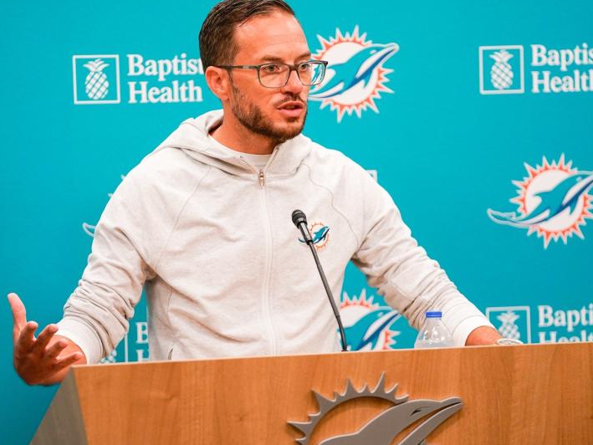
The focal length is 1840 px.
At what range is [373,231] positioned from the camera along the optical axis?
5.35 metres

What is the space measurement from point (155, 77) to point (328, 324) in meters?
1.19

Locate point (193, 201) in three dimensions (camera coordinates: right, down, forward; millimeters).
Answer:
(-278, -58, 4963)

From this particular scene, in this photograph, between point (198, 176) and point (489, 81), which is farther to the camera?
point (489, 81)

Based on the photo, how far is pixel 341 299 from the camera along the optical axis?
6.04 metres

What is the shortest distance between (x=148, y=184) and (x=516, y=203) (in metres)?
1.71

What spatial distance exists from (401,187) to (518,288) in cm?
54

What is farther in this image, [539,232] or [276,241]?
[539,232]

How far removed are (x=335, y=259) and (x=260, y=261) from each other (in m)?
0.30

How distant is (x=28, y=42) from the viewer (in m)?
5.69

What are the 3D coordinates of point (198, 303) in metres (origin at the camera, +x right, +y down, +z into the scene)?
(-0.26, 0.21, 4.84)

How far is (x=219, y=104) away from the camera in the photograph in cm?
595

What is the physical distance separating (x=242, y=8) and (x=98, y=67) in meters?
0.86

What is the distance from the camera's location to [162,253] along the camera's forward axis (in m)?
4.90

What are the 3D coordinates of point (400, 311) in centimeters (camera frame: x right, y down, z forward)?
(30, 26, 533)

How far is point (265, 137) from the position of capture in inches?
202

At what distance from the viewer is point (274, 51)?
16.1 ft

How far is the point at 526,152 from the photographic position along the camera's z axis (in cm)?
627

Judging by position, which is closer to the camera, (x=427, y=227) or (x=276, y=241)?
(x=276, y=241)

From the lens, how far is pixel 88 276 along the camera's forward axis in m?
4.83

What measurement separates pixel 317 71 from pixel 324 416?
6.48ft
